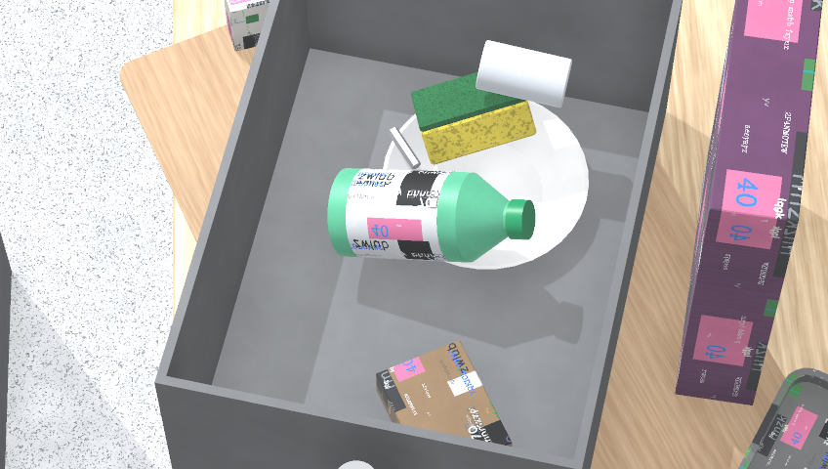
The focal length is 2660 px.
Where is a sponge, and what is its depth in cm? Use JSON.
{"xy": [468, 118], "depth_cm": 204.6}
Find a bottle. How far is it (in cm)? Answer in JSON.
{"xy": [422, 215], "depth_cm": 198.0}
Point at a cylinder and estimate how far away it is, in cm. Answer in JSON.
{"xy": [523, 73], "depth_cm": 201.0}
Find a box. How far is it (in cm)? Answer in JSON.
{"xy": [749, 197], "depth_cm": 177.3}
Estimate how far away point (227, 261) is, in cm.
198.4
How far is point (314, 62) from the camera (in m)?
2.16
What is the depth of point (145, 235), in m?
3.06
